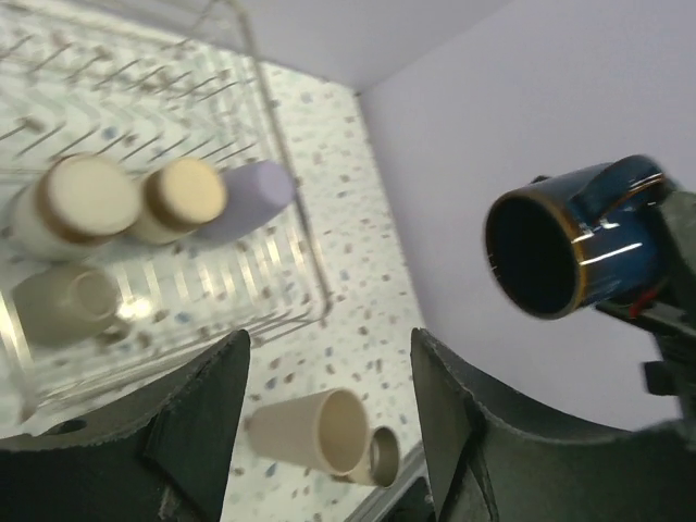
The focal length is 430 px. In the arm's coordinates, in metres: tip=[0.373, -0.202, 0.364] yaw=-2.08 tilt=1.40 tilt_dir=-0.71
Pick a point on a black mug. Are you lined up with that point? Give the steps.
Black mug: pixel (571, 245)
Where the gripper would land if lowered vertically: (25, 414)
Error right in the image: about 0.063 m
Error up in the image: about 0.037 m
Image right, in the arm's axes = (cos(yaw), sin(yaw)) = (cos(-2.08), sin(-2.08)) = (-0.487, -0.873)
Image up, in the arm's axes = (-sin(yaw), cos(yaw)) = (0.873, -0.487)
Move = error right * image right + error up * image up = 0.063 * (-0.487, -0.873) + 0.037 * (0.873, -0.487) = (0.002, -0.073) m
Goal = tip + move = (0.373, -0.202) + (0.002, -0.073) = (0.375, -0.275) m
Length of the move = sqrt(0.002^2 + (-0.073)^2) = 0.073 m
Lined up (within 0.02 m)? 0.073 >= 0.02, so no
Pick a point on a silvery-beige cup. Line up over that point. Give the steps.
Silvery-beige cup: pixel (281, 430)
Where the gripper would land if lowered vertically: (25, 414)
Error right in the image: about 0.218 m
Error up in the image: about 0.001 m
Image right, in the arm's axes = (cos(yaw), sin(yaw)) = (cos(-2.08), sin(-2.08)) = (-0.487, -0.873)
Image up, in the arm's axes = (-sin(yaw), cos(yaw)) = (0.873, -0.487)
Move = error right * image right + error up * image up = 0.218 * (-0.487, -0.873) + 0.001 * (0.873, -0.487) = (-0.105, -0.191) m
Goal = tip + move = (0.373, -0.202) + (-0.105, -0.191) = (0.268, -0.393) m
Length of the move = sqrt((-0.105)^2 + (-0.191)^2) = 0.218 m
Lined up before moving (within 0.02 m)? 0.218 >= 0.02, so no
